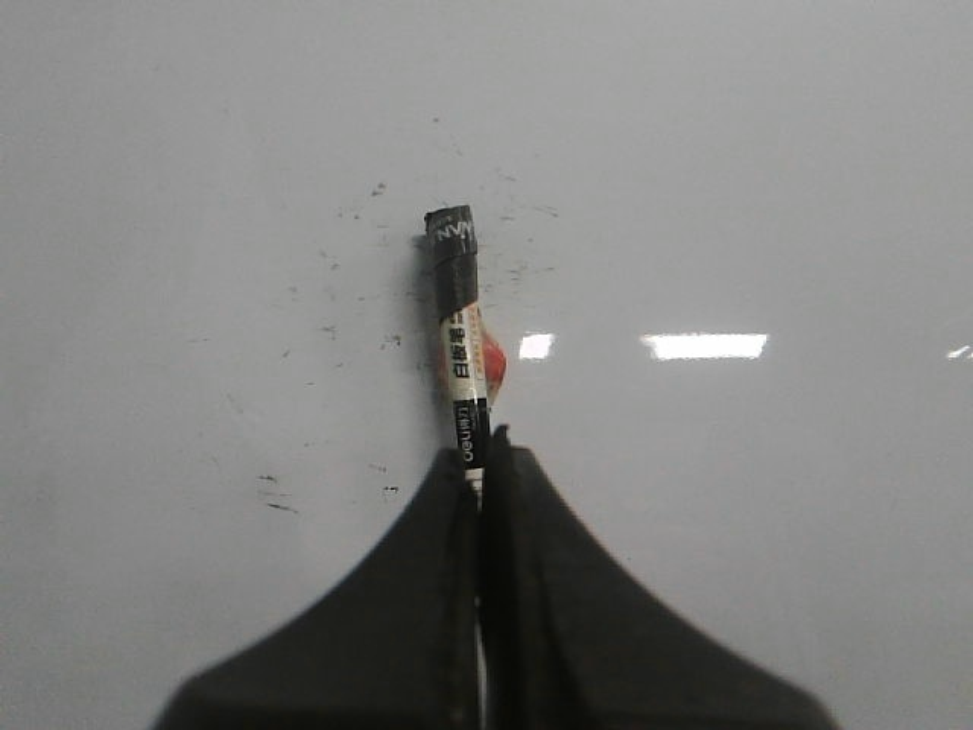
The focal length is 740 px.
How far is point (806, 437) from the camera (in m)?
0.339
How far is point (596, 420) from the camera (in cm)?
33.8
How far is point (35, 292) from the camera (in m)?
0.331
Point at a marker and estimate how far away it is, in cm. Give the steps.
Location: (450, 234)
Opposite edges: (444, 353), (483, 348)
Span in pixels = √((483 − 444)² + (353 − 348)²) = 39 px
Physical span ≈ 1.4 cm
Depth = focal length × physical span ÷ span in pixels = 740 × 1.4 ÷ 39 = 26.6 cm
